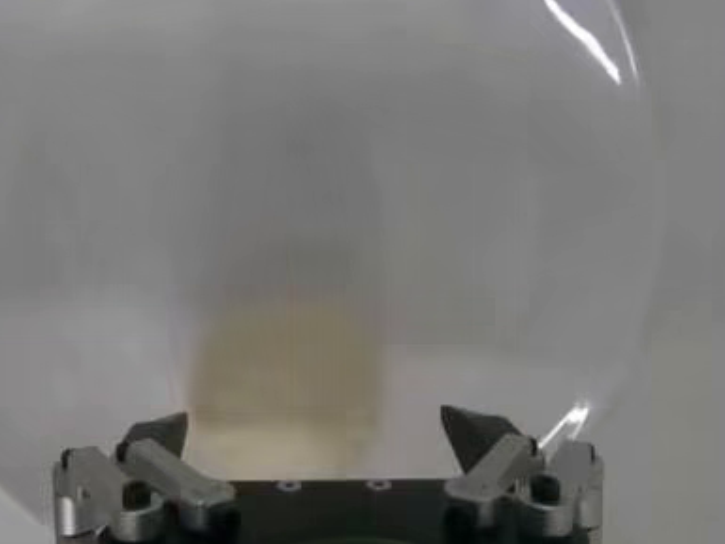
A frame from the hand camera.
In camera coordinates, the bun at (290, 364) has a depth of 10.5 inches.
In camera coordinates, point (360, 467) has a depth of 11.0 inches.
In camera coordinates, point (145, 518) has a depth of 5.4 inches.
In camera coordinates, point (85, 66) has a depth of 9.0 inches.
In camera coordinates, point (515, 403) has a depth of 11.7 inches.
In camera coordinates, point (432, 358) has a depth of 11.3 inches.
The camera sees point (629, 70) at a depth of 11.0 inches.
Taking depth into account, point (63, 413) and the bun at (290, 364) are 3.7 inches apart.
